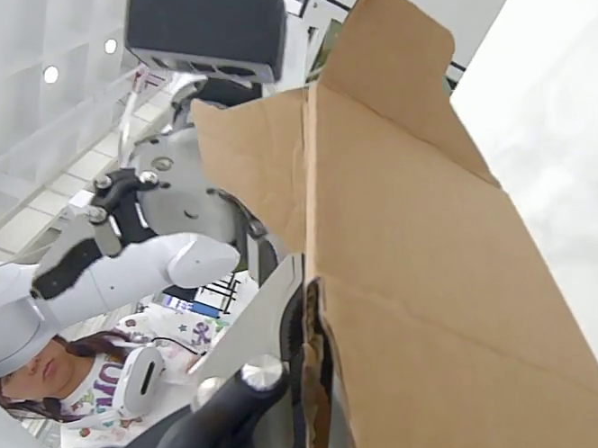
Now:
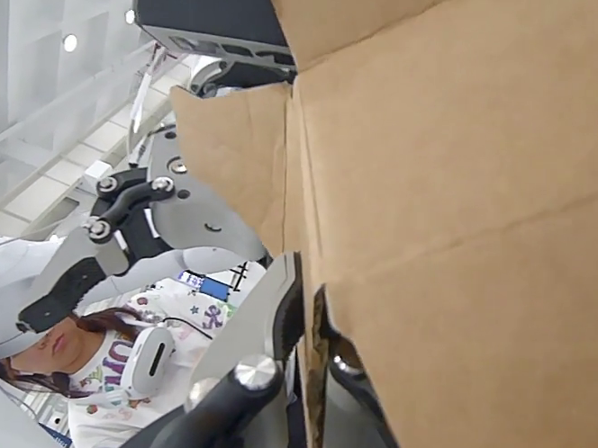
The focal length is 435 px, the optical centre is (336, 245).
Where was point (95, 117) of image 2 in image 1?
[78, 146]
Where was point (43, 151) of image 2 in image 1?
[26, 183]
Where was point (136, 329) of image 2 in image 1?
[125, 351]
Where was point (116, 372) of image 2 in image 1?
[107, 394]
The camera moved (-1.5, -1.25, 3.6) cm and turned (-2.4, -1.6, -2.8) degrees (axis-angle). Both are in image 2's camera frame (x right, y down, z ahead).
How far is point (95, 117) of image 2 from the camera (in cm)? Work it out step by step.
In image 1: (78, 146)
Lens distortion: too large to triangulate
Depth by eye ≈ 598.9 cm
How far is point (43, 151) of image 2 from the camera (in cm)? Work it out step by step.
In image 1: (26, 183)
Lens distortion: too large to triangulate
Depth by eye ≈ 538.4 cm
